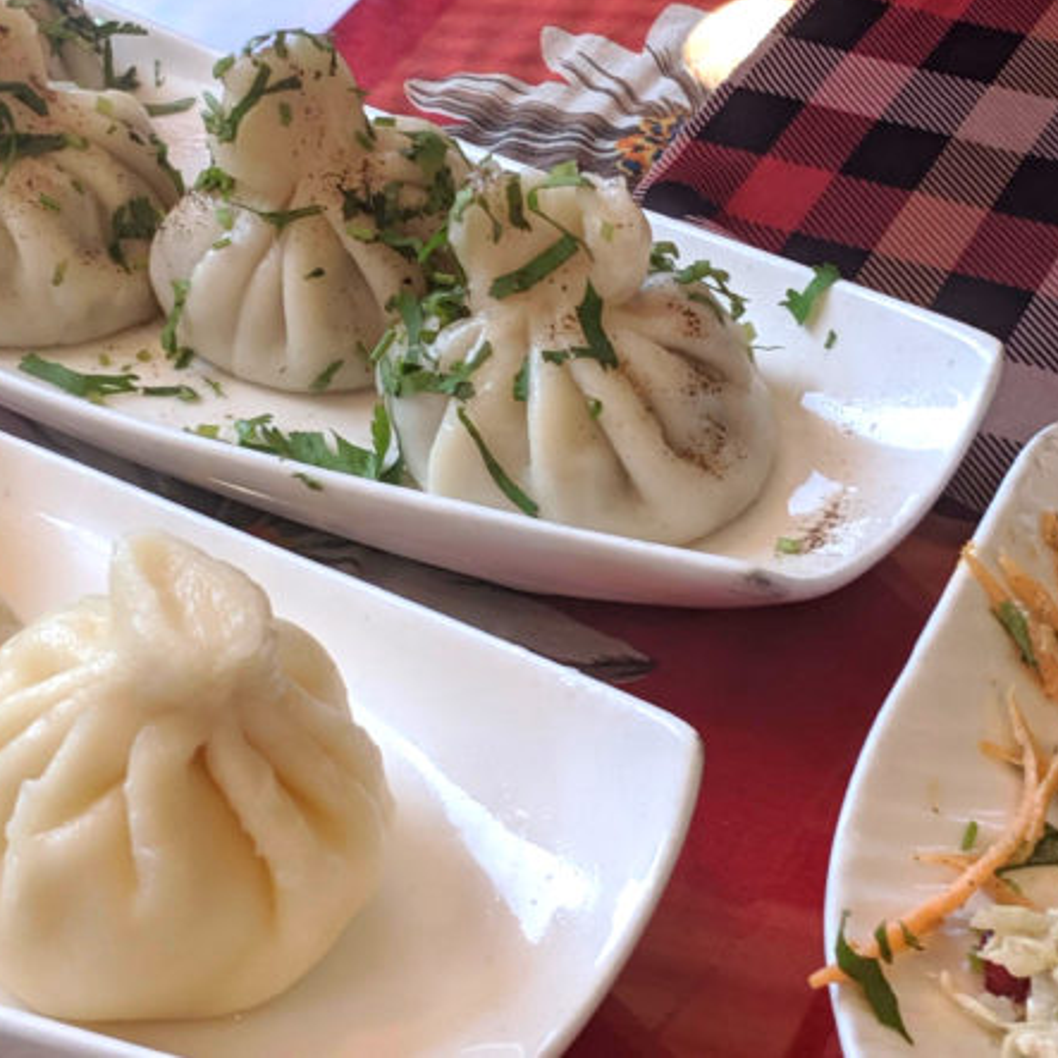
The z-distance from the camera to the spot at pixel (495, 359) is 456 mm.
The camera depth at the herb-topped dumpling seen at (581, 368) is 452 mm.
The picture puts the khinkali dumpling seen at (158, 798) at a depth of 381 mm.
The camera depth at the spot at pixel (1020, 672) is 414 mm.
The camera depth at the spot at pixel (1025, 524) is 430 mm.
The Euclidean distance from the khinkali dumpling seen at (158, 798) to the herb-topped dumpling seen at (581, 368) measures 117 mm.
The spot at pixel (896, 784) has a depth from the camera of 393 mm.
As the crow flies, the spot at pixel (1020, 672) to the spot at pixel (896, 784) is 35 mm.
